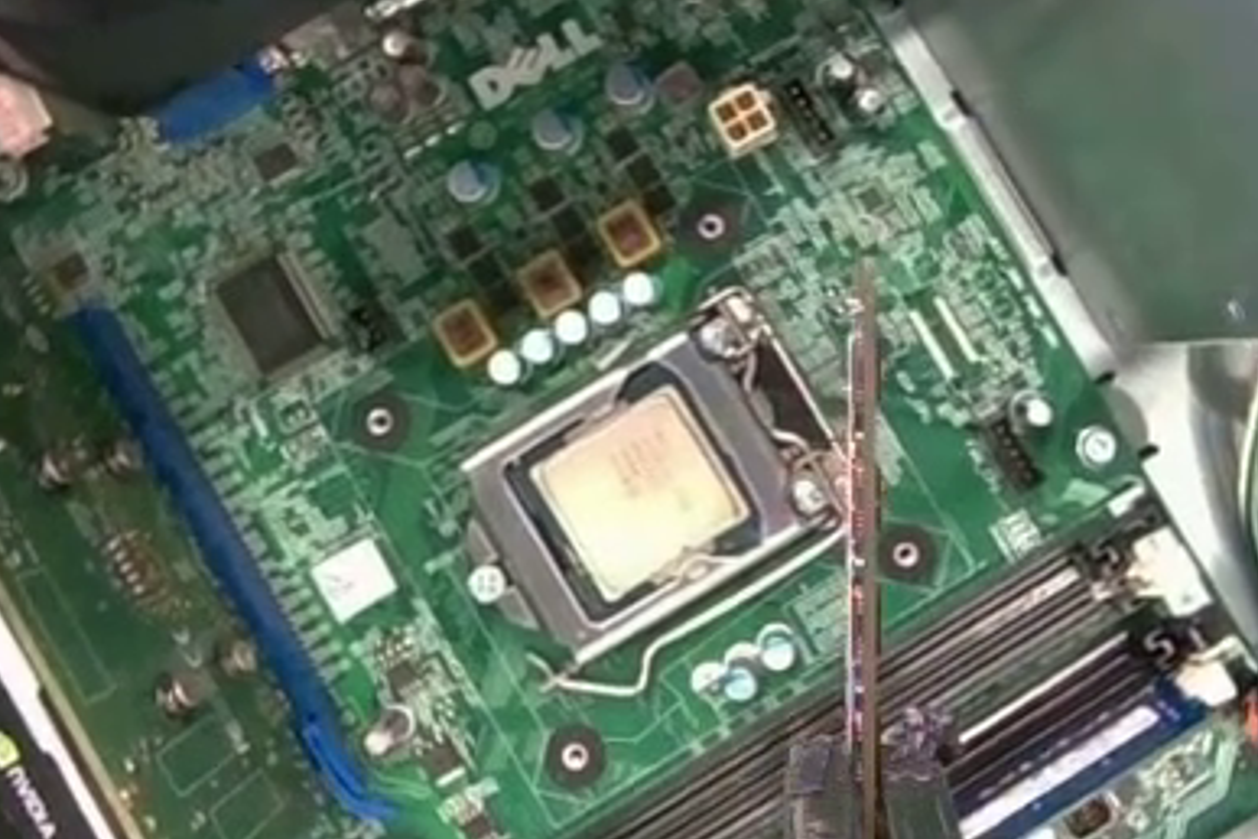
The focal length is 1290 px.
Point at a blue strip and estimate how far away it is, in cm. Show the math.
Pixel: (99, 330)
Edge pixels: (89, 308), (370, 818)
Size in pixels = √((370 − 89)² + (818 − 308)²) = 582 px
True size ≈ 11.0 cm
Distance from the camera = focal length × true size / size in pixels = 1290 × 11.0 / 582 = 24.4 cm
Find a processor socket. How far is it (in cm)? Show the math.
Pixel: (655, 486)
Edge pixels: (504, 570), (807, 392)
Size in pixels = √((807 − 504)² + (570 − 392)²) = 351 px
True size ≈ 6.7 cm
Distance from the camera = focal length × true size / size in pixels = 1290 × 6.7 / 351 = 24.6 cm
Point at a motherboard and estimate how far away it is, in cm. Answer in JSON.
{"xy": [368, 404], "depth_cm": 25.3}
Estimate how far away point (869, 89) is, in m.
0.254
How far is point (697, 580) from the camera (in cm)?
24.7
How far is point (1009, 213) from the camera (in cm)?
26.7
